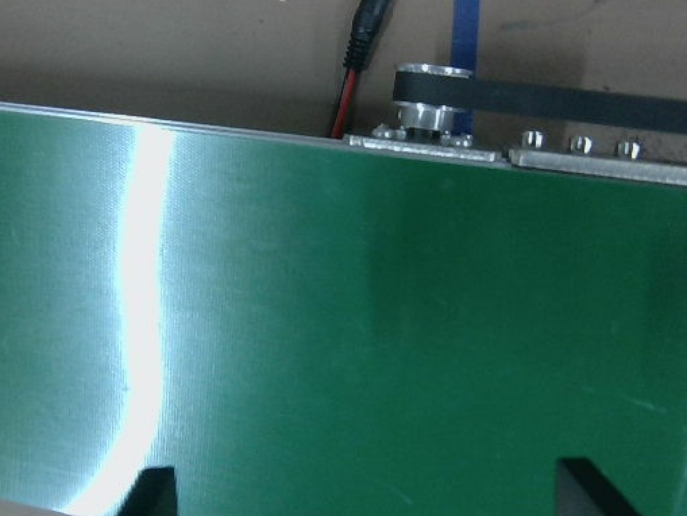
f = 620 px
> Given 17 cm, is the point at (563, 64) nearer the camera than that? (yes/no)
No.
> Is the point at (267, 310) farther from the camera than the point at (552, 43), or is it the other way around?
The point at (552, 43).
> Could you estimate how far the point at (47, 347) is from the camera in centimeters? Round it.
Approx. 22 cm.
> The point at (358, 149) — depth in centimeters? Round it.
Approx. 19 cm.
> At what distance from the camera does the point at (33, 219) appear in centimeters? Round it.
Approx. 21 cm.
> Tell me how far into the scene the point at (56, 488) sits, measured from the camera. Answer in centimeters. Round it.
Approx. 23 cm.
